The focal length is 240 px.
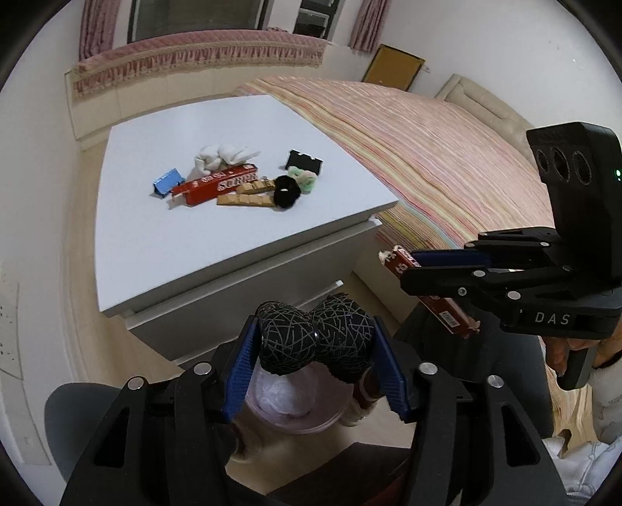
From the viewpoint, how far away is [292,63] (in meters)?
1.380

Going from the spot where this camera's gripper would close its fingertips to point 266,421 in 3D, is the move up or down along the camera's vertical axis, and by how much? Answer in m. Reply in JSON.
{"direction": "down", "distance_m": 0.228}

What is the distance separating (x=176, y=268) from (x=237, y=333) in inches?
8.46

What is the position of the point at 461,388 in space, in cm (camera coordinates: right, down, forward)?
(5.2, 4.4, 6.4)

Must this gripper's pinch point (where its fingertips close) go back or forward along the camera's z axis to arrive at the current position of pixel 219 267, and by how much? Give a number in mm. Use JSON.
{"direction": "forward", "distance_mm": 60}

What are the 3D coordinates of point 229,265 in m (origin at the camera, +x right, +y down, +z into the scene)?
(-0.074, 0.001, 0.200)

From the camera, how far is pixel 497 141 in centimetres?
128.5

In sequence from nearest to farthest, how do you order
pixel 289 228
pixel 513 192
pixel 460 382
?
pixel 460 382, pixel 289 228, pixel 513 192

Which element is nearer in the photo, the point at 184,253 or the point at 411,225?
the point at 184,253

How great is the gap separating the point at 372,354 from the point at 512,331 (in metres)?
0.073

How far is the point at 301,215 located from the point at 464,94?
99.21 inches

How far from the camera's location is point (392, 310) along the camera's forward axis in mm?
652

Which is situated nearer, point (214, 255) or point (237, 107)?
point (214, 255)

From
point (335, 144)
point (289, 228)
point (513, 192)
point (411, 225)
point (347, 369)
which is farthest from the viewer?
point (513, 192)

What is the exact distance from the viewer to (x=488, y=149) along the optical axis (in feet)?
3.540

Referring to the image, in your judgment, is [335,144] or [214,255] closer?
[214,255]

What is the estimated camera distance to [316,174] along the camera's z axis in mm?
266

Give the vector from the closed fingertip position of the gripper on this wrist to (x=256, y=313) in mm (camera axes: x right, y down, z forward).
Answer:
(-28, -10, -15)

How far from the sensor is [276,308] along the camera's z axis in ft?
0.366

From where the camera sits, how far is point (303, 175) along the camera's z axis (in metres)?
0.241

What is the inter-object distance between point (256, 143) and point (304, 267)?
7.20 inches

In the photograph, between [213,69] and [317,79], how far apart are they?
2.700 ft

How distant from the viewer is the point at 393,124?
702 millimetres

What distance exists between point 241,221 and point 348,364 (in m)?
0.159

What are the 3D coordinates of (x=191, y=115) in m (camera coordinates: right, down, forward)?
(-0.214, -0.261, 0.319)

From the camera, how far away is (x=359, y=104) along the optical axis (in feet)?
2.488

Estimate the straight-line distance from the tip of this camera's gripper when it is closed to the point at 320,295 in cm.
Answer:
31.0
